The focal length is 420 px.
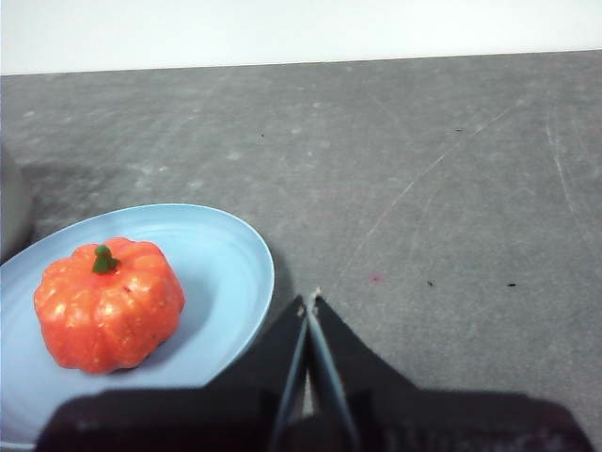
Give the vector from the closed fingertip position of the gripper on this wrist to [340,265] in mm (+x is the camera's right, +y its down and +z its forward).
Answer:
(24, 4, 181)

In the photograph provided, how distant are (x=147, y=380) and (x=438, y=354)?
0.17 metres

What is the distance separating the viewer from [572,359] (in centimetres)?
23.8

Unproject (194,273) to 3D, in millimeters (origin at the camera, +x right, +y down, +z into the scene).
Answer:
(-84, 36, 313)

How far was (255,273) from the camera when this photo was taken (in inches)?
11.81

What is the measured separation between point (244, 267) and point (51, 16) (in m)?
0.69

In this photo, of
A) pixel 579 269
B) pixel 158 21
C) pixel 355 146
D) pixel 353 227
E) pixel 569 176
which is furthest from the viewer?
pixel 158 21

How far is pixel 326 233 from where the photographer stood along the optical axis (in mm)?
346

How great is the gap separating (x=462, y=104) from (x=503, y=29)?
9.58 inches

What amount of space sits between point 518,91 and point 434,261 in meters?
0.36

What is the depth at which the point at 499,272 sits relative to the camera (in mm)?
295

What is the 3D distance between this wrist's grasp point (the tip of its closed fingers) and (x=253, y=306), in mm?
153

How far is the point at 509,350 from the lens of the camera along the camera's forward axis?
0.24m

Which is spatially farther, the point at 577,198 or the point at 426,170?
the point at 426,170

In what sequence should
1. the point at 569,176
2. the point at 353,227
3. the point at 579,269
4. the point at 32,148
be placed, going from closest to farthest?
the point at 579,269, the point at 353,227, the point at 569,176, the point at 32,148

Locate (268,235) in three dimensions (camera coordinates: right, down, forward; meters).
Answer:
(-0.033, 0.009, 0.349)

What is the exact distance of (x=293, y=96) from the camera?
59.9 cm

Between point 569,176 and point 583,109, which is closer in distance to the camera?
point 569,176

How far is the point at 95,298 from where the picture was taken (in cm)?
22.5

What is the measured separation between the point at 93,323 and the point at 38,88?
2.189 ft

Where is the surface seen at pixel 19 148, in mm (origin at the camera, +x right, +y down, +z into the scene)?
(-354, -93, 520)

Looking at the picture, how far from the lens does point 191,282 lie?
30.5 centimetres

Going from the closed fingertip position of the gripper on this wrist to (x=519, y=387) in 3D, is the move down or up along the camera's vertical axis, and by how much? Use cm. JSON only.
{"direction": "down", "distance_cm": 6.1}

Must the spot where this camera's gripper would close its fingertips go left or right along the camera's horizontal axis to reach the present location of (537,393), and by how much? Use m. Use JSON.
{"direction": "right", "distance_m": 0.120}

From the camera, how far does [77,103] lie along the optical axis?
639mm

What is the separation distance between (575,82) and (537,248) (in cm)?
37.2

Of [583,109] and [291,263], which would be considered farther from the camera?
[583,109]
